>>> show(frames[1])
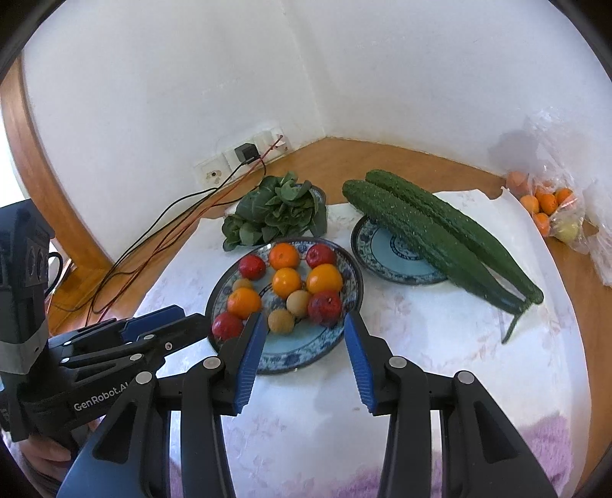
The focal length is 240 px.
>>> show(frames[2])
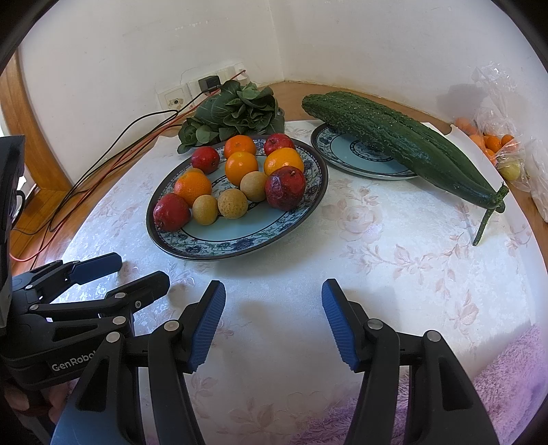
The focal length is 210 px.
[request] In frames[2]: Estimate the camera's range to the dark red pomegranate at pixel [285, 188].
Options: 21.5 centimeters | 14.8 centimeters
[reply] 14.8 centimeters
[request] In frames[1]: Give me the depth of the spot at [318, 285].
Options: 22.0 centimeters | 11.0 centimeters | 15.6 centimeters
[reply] 22.0 centimeters
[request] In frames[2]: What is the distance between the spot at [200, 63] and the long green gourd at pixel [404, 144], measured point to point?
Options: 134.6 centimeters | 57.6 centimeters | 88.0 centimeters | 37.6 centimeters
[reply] 57.6 centimeters
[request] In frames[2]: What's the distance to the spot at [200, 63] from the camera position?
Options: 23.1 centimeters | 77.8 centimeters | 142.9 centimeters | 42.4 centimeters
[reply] 42.4 centimeters
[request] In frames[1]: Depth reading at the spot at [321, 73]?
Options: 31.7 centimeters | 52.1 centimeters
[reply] 52.1 centimeters
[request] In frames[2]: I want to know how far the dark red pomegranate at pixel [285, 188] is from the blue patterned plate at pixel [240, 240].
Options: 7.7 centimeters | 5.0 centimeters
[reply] 5.0 centimeters
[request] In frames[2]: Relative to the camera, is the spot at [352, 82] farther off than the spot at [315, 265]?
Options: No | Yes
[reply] Yes
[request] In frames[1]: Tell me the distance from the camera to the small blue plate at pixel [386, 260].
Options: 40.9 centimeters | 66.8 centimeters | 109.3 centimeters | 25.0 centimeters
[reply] 25.0 centimeters
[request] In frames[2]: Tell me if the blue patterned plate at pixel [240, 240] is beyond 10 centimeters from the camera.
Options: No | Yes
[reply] Yes
